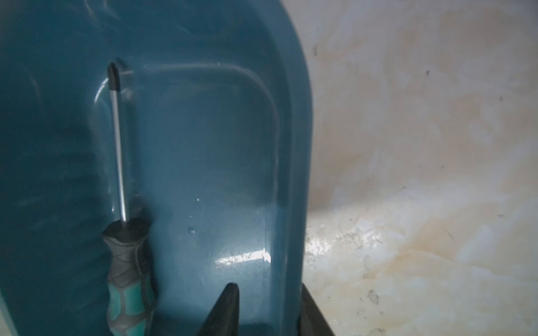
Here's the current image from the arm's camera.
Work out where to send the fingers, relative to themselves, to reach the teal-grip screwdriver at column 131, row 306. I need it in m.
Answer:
left by 0.103; down by 0.058; forward by 0.025
